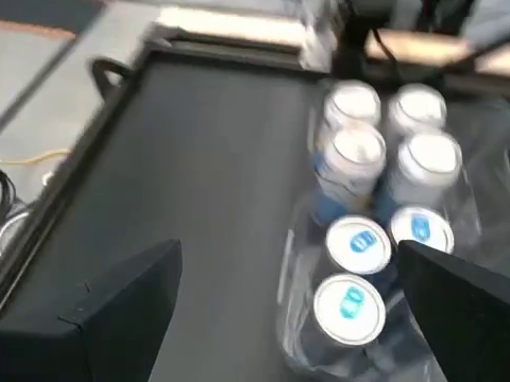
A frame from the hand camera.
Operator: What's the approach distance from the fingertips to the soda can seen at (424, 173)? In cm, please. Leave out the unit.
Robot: 23.0
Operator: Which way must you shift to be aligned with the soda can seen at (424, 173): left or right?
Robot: right
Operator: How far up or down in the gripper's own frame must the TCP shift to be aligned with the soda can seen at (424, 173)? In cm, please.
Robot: 4.0 down
